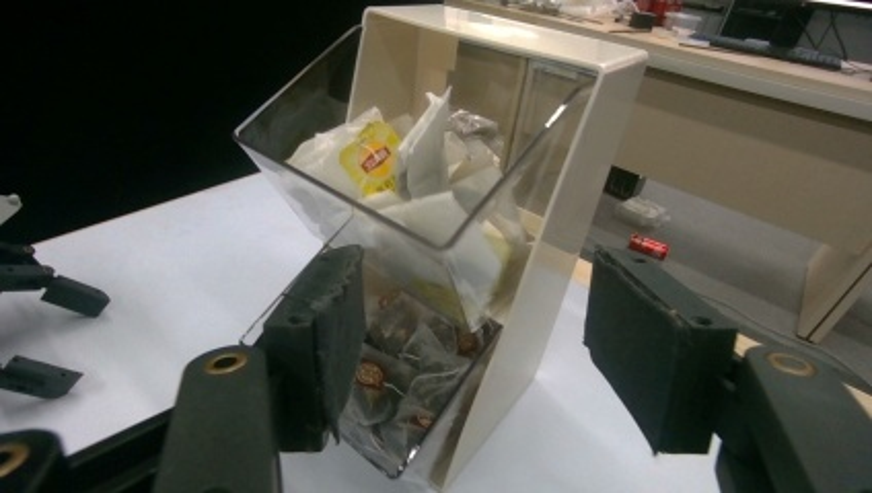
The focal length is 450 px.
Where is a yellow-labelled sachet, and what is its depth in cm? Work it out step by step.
Position in the image: (367, 157)
Endpoints: (369, 124), (369, 194)
Apparent size = 194 - 124 = 70 px
True size ~ 3.1 cm
Depth = focal length * true size / apparent size = 450 * 3.1 / 70 = 19.9 cm
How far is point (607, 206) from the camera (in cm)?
196.1
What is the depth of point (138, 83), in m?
0.888
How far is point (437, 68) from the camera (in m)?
0.273
